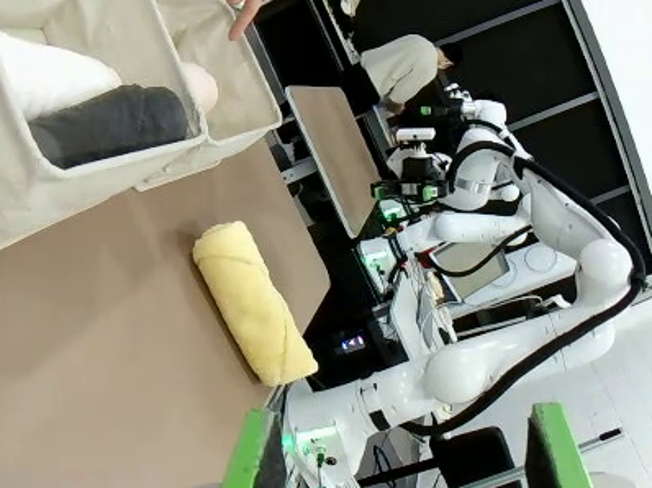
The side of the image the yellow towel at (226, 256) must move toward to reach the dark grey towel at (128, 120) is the left.
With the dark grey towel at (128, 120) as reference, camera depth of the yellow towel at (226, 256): farther.
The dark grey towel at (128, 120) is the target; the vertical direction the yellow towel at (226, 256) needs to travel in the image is up.
